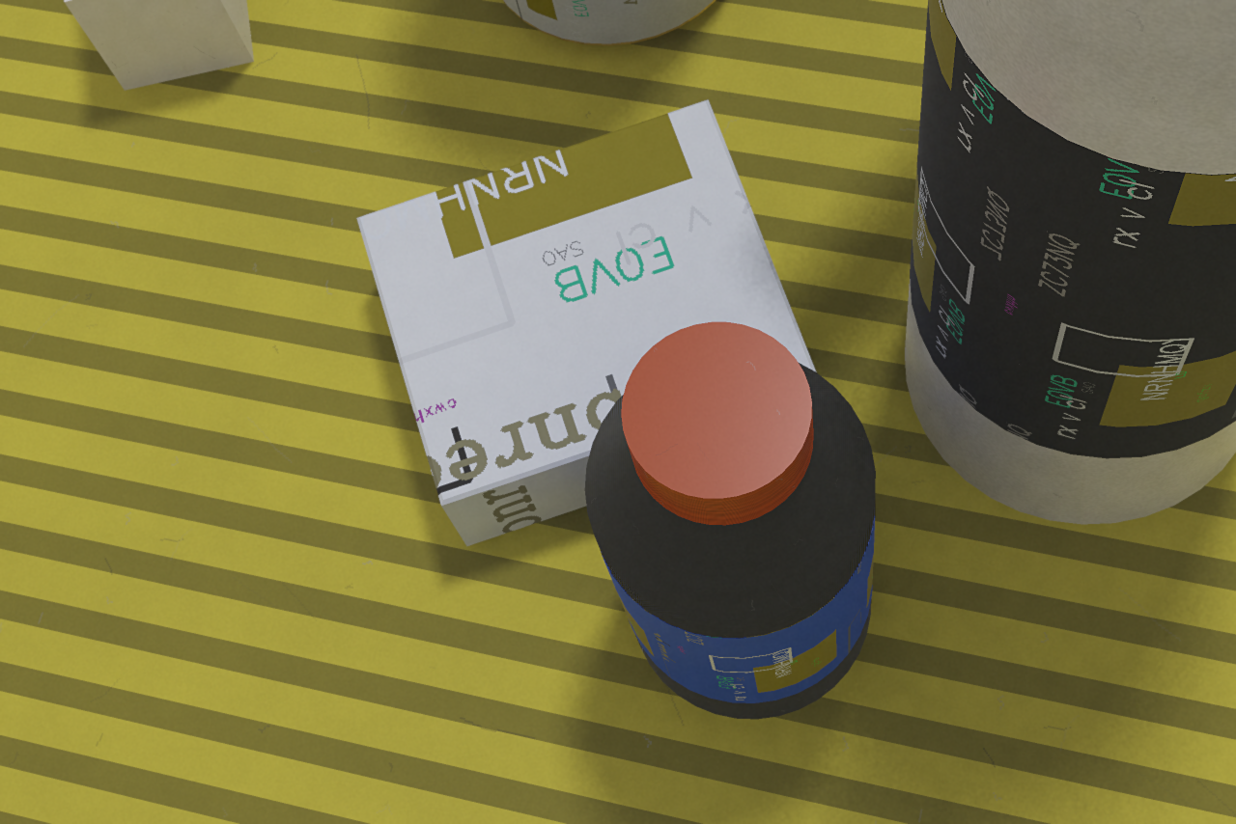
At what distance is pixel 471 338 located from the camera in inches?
15.24

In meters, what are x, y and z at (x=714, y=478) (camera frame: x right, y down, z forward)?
(0.015, 0.010, 0.283)

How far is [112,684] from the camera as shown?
39.8 cm

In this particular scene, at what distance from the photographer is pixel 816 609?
0.318 m

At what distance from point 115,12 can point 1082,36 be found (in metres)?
0.268

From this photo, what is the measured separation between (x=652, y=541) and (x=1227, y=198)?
10.7 centimetres

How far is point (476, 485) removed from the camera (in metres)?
0.374

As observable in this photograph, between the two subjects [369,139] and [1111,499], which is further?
[369,139]

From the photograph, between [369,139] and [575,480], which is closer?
[575,480]

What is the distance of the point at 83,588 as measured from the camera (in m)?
0.407

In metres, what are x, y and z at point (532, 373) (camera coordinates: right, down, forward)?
(-0.018, -0.008, 0.382)

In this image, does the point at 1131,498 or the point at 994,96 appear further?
the point at 1131,498

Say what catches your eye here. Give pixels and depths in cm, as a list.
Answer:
- box (561,303): 38.8 cm

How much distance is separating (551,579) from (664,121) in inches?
4.06

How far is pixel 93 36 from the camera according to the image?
434 mm

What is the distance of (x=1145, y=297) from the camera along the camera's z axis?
285 millimetres

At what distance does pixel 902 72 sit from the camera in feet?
1.418

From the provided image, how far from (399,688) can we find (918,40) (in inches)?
7.63
